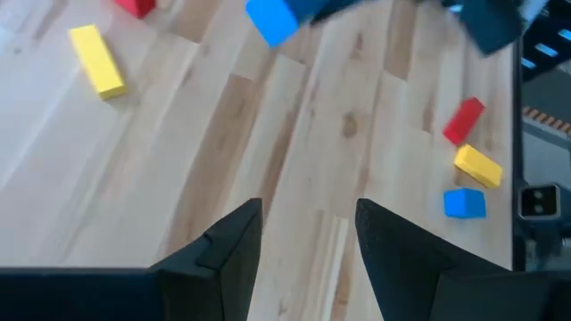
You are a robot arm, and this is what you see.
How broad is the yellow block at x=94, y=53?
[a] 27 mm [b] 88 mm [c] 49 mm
[a] 27 mm
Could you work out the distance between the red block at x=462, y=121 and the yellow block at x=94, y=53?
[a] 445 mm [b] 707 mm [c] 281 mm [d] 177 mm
[a] 445 mm
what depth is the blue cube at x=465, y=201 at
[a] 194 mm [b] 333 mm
[b] 333 mm
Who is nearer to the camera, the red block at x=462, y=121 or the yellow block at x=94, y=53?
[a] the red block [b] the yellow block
[b] the yellow block
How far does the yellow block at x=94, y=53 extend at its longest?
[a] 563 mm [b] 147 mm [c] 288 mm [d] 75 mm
[d] 75 mm
